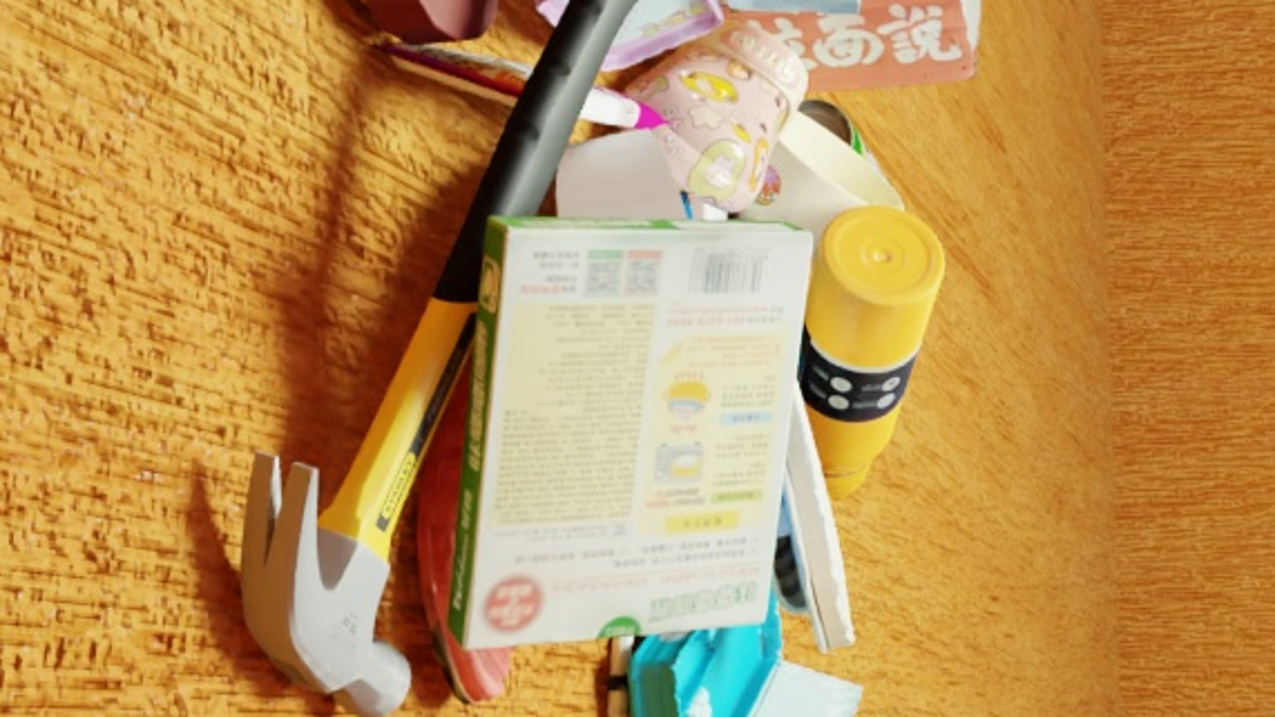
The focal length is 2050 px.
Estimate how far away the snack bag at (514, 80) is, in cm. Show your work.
Edge pixels: (366, 42), (662, 120)
Physical size parallel to the image plane ≈ 13.9 cm
Size in pixels = sqrt((662 - 366)^2 + (120 - 42)^2) = 306 px
Depth = focal length * physical size / size in pixels = 2050 * 13.9 / 306 = 93.1 cm
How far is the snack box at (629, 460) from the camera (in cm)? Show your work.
Edge pixels: (629, 222), (629, 633)
Physical size parallel to the image plane ≈ 16.2 cm
Size in pixels = 633 - 222 = 411 px
Depth = focal length * physical size / size in pixels = 2050 * 16.2 / 411 = 80.8 cm
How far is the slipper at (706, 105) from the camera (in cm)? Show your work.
Edge pixels: (664, 150), (808, 70)
Physical size parallel to the image plane ≈ 9.3 cm
Size in pixels = sqrt((808 - 664)^2 + (150 - 70)^2) = 165 px
Depth = focal length * physical size / size in pixels = 2050 * 9.3 / 165 = 115.5 cm
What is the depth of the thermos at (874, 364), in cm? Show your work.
Edge pixels: (889, 206), (843, 495)
Physical size parallel to the image plane ≈ 18.5 cm
Size in pixels = sqrt((889 - 843)^2 + (495 - 206)^2) = 293 px
Depth = focal length * physical size / size in pixels = 2050 * 18.5 / 293 = 129.4 cm
